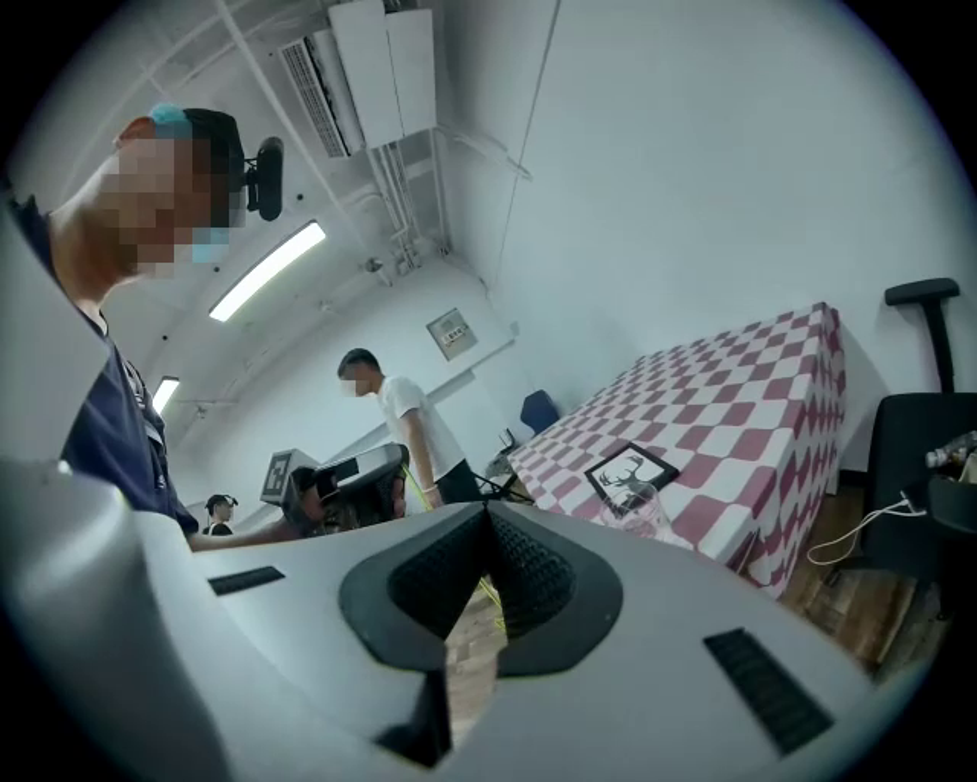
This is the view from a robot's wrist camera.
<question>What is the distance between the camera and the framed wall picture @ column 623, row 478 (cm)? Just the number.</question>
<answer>44.4</answer>
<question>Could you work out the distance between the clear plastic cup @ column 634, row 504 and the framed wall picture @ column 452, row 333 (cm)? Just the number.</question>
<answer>279.6</answer>
